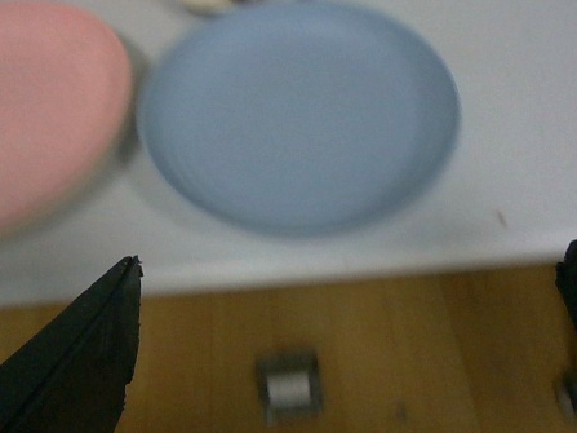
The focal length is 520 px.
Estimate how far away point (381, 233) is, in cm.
34.0
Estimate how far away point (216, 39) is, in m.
0.436
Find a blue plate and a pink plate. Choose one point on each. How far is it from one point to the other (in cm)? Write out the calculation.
Blue plate: at (301, 118), depth ~ 41.4 cm
Pink plate: at (1, 96), depth ~ 43.1 cm
Gap across the image ~ 25.3 cm
Depth gap = 43.1 - 41.4 = 1.7 cm
Straight-line distance = sqrt(gap across the image**2 + depth gap**2) = sqrt(25.3**2 + 1.7**2) = 25.4 cm
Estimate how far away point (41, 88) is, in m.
0.435
